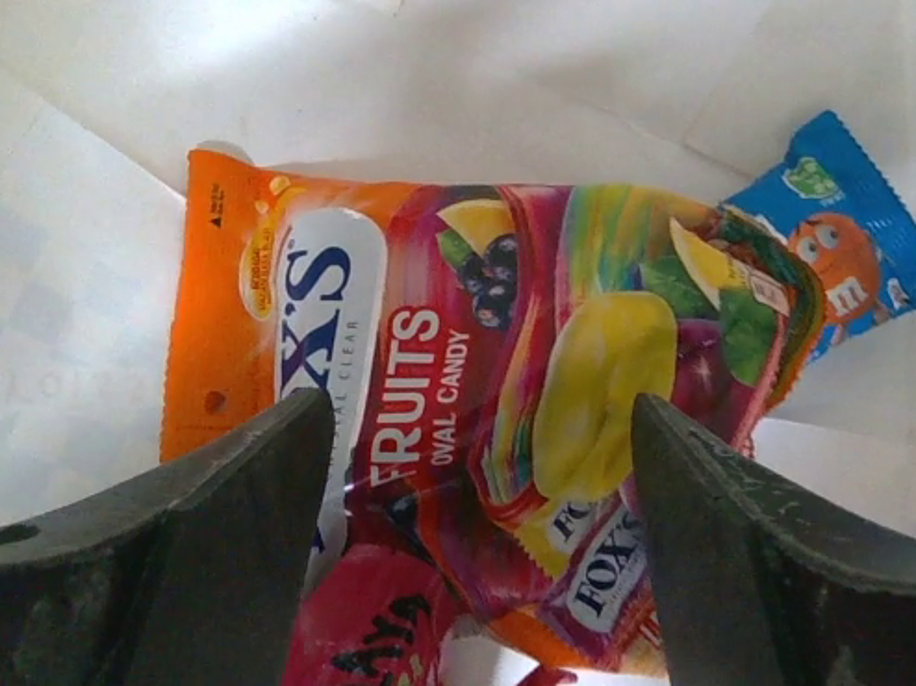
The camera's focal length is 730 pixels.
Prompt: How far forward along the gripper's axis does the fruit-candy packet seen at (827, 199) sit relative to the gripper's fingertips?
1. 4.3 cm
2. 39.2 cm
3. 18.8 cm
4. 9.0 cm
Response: 4

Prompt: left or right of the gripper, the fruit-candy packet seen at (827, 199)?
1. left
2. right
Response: 2

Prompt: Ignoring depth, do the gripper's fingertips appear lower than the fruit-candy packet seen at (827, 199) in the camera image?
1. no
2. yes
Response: 2

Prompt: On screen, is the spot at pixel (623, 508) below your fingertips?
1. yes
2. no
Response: 1

